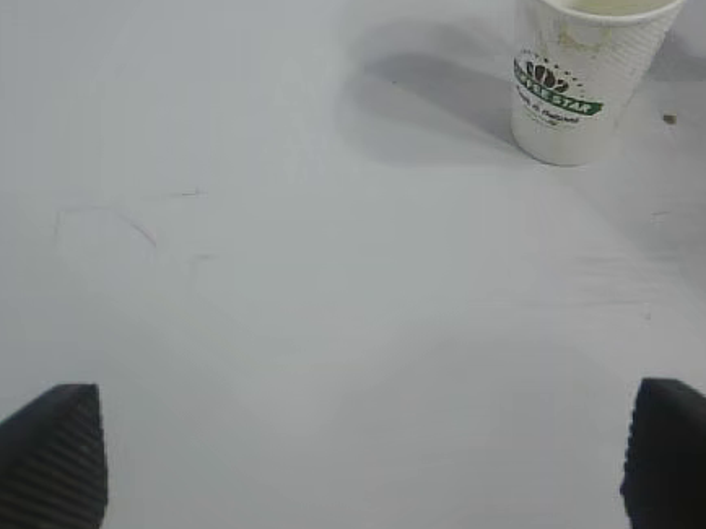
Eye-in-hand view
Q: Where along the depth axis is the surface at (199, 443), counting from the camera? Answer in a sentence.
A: It's roughly 397 millimetres from the lens.
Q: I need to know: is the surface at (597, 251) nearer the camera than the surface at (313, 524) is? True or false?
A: False.
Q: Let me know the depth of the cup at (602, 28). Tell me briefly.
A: About 382 millimetres from the camera.
